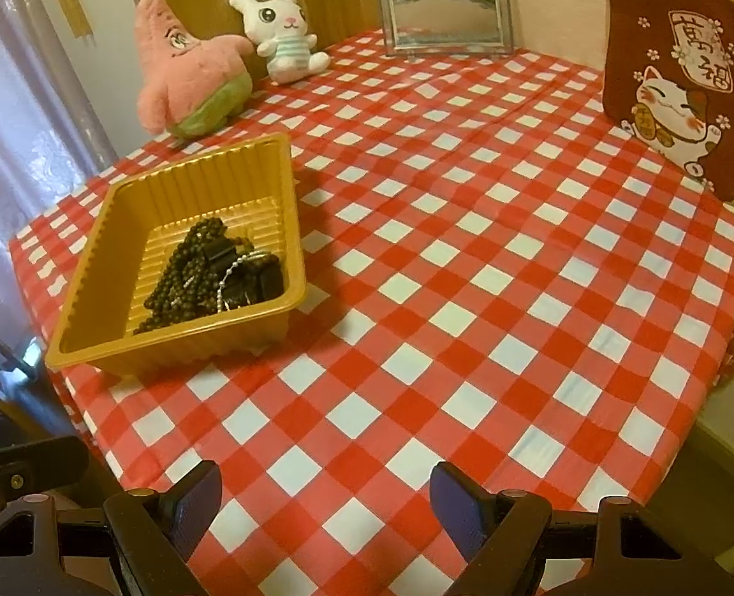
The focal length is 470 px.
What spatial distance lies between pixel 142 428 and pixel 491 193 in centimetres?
38.7

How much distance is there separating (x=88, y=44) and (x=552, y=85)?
0.988 m

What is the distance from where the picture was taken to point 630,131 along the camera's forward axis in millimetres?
519

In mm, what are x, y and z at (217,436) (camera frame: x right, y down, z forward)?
(-105, 97, 316)

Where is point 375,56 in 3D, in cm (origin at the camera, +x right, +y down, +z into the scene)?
(2.2, -44.0, 78.9)

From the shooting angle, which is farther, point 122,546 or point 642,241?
point 642,241

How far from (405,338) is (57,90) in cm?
144.6

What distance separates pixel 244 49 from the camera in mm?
688

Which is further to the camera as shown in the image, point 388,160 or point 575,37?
point 575,37

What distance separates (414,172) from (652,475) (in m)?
0.382

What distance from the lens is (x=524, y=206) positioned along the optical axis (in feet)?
1.460

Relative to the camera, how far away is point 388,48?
753 mm

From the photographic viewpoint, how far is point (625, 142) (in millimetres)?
509

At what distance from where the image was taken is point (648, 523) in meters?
0.071

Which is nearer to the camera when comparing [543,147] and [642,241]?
[642,241]

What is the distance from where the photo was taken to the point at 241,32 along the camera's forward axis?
0.727 meters

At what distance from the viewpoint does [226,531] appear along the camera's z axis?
0.266 m

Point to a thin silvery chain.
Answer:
[220, 304]
